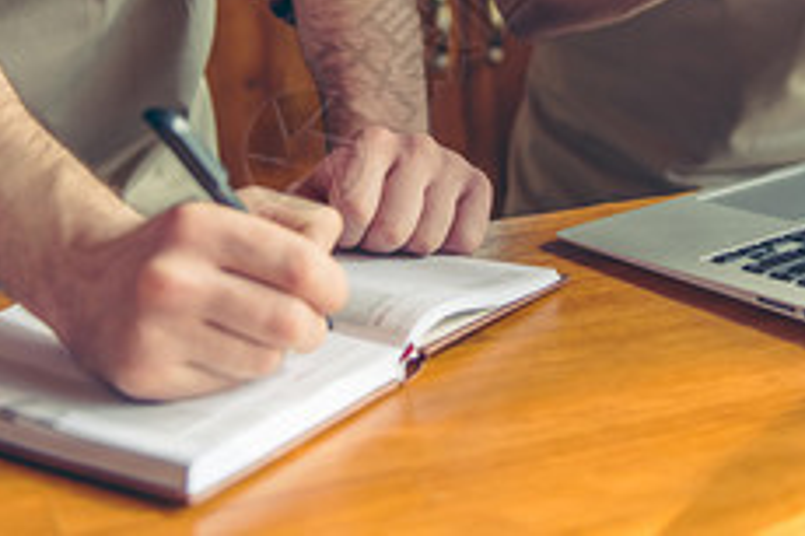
What's the range from the camera to the beige apron at (40, 12) in cm?
138.7

Can I get the width of the black pen in cm?
1.1

